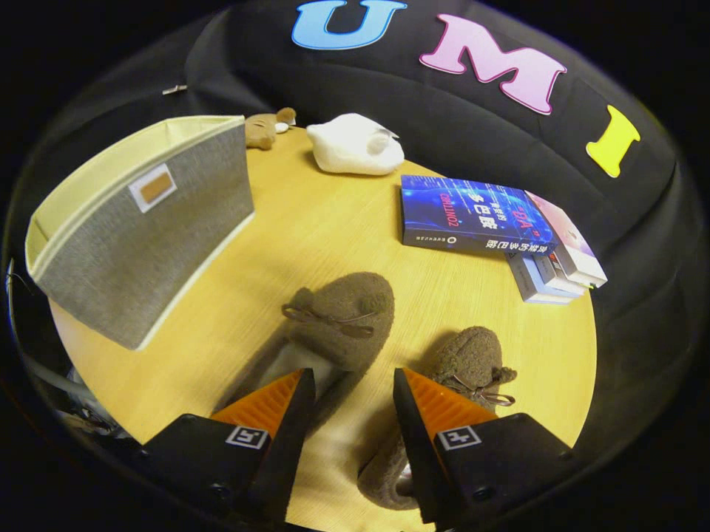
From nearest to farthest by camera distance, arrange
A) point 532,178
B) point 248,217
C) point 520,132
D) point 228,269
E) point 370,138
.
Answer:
point 228,269, point 248,217, point 370,138, point 520,132, point 532,178

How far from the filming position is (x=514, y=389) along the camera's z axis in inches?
8.90

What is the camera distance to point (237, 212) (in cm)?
28.7

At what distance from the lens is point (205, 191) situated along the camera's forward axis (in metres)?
0.208

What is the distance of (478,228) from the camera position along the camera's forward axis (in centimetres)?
31.7

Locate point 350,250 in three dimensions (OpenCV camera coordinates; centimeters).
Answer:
(-0.7, -2.4, 32.8)

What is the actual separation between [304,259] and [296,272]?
24 millimetres

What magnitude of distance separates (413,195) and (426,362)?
29.0 cm

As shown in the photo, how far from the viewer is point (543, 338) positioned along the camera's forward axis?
284 mm

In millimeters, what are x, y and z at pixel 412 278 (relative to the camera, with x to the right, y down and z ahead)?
(76, 18, 316)

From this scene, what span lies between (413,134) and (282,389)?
2.283ft

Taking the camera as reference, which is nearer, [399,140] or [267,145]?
[267,145]

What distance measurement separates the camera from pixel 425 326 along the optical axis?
27.1 centimetres

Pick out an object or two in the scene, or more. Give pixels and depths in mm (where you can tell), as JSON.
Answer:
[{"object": "storage box", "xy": [147, 236]}, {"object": "table", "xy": [325, 221], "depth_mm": 356}]

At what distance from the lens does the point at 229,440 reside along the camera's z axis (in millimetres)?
54

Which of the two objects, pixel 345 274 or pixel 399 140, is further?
pixel 399 140

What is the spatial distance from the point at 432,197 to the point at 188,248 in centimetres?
35.9

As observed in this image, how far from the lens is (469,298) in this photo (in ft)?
1.013
